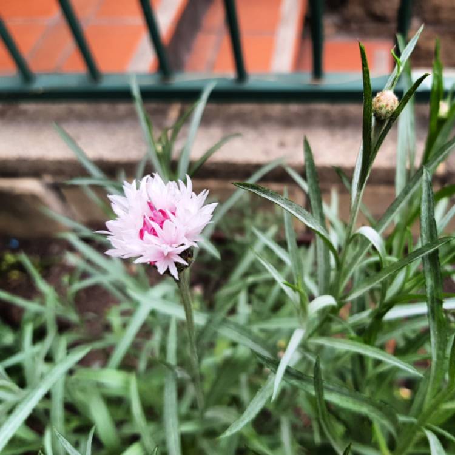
Estimate the distance that separates the green flower bud located at x=384, y=104 and the flower head located at x=157, y=222. Use a full sentence.
The straight-line distance between the green flower bud located at x=384, y=104 and the flower head located at x=157, y=222 is 3.8 in.
Estimate, in the real 3D scene, the distance from the plant stem located at x=191, y=332 to the magenta center of flower located at x=153, y=218. Use a full sentence.
Measured in 3D, the distance from the plant stem located at x=191, y=332 to the magenta center of flower located at x=153, y=218 is 3.1 in.
the camera and the magenta center of flower more than 6.7 in apart? Answer yes or no.
yes
Give me the range from the camera to the point at x=166, y=191. Use a full sentence.
The point at x=166, y=191 sits 12.1 in from the camera.
Straight-line distance, the point at x=188, y=216 to the narrow green leaf located at x=433, y=288? Use a full sentence.
The vector from the point at x=188, y=216 to the narrow green leaf located at x=433, y=288 has a length of 4.3 in.
